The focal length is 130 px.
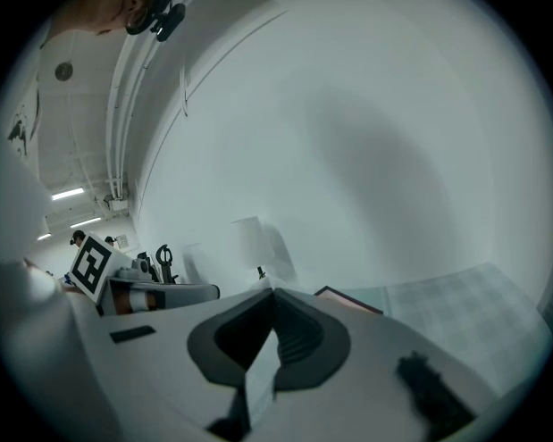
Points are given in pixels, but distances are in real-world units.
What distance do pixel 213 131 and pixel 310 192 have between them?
2.114 feet

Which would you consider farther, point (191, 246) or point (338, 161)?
point (191, 246)

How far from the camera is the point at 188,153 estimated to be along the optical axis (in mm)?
798

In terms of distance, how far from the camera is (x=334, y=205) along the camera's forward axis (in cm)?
44.4

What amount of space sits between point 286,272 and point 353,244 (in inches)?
12.87

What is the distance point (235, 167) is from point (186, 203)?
24.26 inches

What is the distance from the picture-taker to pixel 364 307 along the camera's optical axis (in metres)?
0.276

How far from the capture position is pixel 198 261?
3.442ft

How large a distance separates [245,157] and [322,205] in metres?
0.405

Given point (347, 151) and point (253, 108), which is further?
point (253, 108)

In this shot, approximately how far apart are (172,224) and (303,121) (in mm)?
1458

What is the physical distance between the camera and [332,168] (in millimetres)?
418

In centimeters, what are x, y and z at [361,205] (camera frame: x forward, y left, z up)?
(40.0, -27.8, 5.0)

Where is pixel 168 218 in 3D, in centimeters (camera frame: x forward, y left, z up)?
(123.3, 117.4, 3.0)

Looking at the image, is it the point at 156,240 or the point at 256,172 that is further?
the point at 156,240

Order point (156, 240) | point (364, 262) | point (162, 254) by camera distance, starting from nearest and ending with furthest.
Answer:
1. point (364, 262)
2. point (162, 254)
3. point (156, 240)

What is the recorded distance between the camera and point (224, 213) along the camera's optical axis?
2.386 feet

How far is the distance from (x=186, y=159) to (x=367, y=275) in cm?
126.4

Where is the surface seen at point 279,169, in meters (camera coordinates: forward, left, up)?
(0.513, -0.011, 0.205)

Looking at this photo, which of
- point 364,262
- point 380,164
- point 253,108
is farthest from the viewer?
point 253,108

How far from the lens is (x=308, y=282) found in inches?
22.13

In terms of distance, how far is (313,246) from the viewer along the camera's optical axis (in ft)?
1.696

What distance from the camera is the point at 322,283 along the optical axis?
531mm
